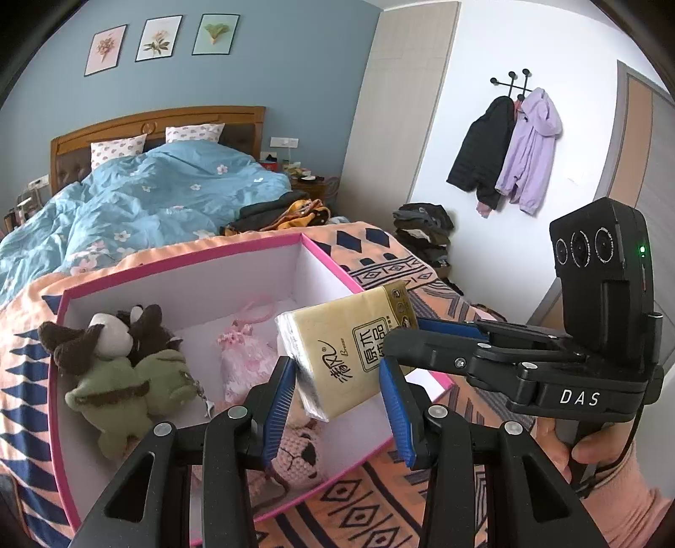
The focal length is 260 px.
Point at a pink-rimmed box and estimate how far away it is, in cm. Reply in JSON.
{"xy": [190, 270], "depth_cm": 24.6}
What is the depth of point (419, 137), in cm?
156.2
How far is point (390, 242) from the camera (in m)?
0.592
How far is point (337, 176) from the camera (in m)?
2.363
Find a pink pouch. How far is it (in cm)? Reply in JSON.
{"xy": [245, 358], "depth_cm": 24.0}
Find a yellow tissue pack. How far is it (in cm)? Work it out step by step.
Location: (350, 350)
Opposite edges: (338, 298), (370, 398)
Size in the image = √((370 − 338)² + (398 − 298)²) = 105 px
Real size ≈ 5.2 cm
Distance from the camera = focal length × real size ÷ size in the image = 260 × 5.2 ÷ 105 = 12.9 cm
